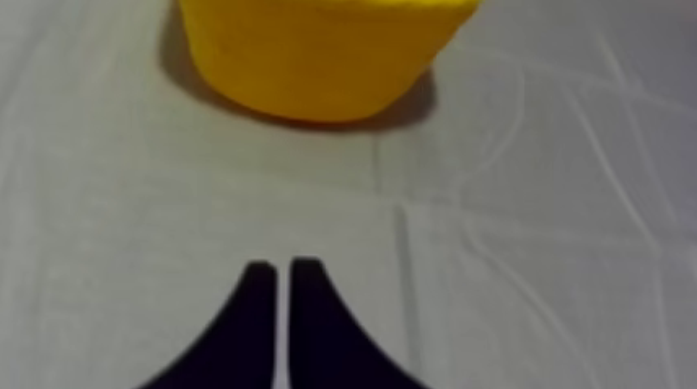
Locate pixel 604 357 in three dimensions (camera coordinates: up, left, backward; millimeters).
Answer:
(-92, -145, -328)

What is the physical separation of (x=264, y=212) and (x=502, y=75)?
23.5 cm

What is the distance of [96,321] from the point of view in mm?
259

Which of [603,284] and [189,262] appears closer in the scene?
[189,262]

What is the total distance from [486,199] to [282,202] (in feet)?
0.414

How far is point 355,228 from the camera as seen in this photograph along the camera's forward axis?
335 millimetres

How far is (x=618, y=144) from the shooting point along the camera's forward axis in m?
0.458

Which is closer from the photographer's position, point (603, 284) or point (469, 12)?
point (469, 12)

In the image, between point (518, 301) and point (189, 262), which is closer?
point (189, 262)

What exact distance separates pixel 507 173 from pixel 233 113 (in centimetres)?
17.5

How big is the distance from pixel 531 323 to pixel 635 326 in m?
0.078

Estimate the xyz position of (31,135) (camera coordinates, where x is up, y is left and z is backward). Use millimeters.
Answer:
(30, 169, -307)

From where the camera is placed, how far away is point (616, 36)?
1.878 ft

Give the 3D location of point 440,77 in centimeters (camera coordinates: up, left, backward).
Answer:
(8.3, -6.6, -44.1)

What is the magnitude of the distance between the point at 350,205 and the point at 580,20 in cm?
36.4

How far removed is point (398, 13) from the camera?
0.300 metres

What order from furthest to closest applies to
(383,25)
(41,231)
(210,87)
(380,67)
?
(210,87), (380,67), (383,25), (41,231)

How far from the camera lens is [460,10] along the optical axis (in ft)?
1.037

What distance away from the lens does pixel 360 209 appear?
0.344 metres

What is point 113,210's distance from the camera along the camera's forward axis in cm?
29.6

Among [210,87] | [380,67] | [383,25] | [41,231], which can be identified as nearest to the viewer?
[41,231]

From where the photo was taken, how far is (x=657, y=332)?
0.350 m

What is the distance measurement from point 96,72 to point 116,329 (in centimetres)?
16.5
